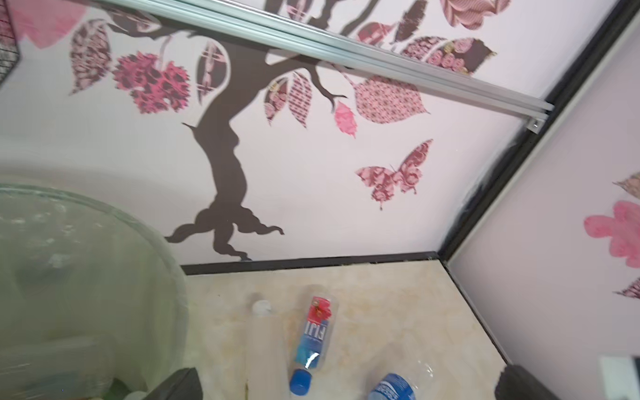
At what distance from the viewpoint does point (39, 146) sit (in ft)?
1.44

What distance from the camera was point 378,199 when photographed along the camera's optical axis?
71.1cm

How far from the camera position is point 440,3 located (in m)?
0.46

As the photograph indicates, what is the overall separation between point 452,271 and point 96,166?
83.5cm

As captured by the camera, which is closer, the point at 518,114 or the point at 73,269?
the point at 73,269

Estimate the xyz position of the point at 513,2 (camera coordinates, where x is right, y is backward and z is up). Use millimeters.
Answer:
(312, -485, 296)

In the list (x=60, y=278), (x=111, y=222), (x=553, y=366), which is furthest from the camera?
(x=553, y=366)

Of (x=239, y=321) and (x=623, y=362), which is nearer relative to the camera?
(x=623, y=362)

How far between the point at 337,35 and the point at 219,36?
152mm

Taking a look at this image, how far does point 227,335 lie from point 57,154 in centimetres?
33.9

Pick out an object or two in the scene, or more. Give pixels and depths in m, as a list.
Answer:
- bin (37, 252): 0.293 m

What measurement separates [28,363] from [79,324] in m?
0.09

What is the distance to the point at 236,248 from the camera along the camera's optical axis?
645mm

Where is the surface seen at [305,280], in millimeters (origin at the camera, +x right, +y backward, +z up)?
(-26, -653, -156)

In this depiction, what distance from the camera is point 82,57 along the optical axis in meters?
0.39

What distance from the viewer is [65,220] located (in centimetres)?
28.9

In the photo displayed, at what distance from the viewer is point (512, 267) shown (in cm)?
70.9

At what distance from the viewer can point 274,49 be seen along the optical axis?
44.5 cm
